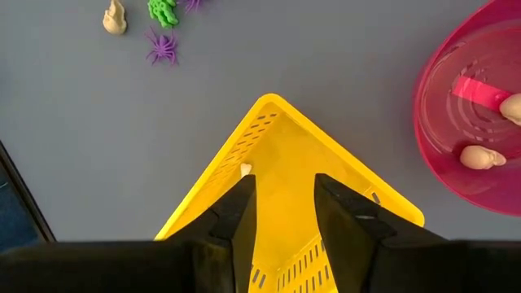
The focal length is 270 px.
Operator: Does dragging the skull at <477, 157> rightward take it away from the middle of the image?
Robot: yes
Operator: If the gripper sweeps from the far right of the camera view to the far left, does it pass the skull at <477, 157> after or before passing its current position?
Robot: before
